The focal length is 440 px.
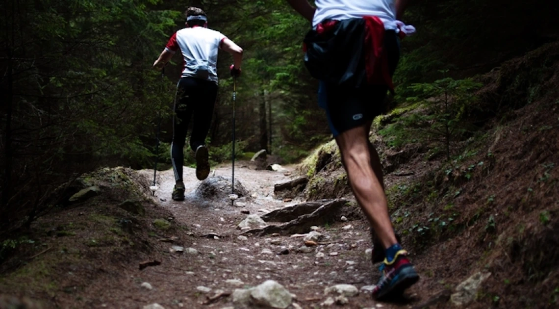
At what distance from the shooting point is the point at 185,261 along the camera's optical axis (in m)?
3.45

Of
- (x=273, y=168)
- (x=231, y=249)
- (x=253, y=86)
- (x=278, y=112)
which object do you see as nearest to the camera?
(x=231, y=249)

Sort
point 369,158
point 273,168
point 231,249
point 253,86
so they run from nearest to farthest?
point 369,158, point 231,249, point 273,168, point 253,86

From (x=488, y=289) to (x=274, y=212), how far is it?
356 centimetres

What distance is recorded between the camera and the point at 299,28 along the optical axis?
12219 mm

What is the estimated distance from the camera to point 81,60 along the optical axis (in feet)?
17.9

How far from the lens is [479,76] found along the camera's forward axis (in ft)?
16.9

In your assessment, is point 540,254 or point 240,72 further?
point 240,72

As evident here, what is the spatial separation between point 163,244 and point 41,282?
139 centimetres

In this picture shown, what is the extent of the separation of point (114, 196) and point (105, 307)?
246cm

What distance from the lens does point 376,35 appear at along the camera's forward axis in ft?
8.61

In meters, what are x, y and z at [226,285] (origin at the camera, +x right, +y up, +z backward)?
(-0.34, -0.84, -2.81)

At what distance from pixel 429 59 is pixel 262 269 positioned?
3.70 metres

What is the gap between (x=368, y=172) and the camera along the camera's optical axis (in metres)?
2.59

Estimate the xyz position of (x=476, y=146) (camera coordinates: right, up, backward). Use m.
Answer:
(1.78, 0.07, -3.97)

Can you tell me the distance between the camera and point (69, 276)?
2547 mm

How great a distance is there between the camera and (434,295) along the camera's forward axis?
227 cm

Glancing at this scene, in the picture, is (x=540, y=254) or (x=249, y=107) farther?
(x=249, y=107)

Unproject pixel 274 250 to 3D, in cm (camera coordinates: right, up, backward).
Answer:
(-4, -90, -413)

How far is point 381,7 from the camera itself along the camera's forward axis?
2791mm

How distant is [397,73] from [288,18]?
26.3 feet

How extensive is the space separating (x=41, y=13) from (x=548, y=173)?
4970 millimetres

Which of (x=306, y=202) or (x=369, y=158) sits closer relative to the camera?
(x=369, y=158)
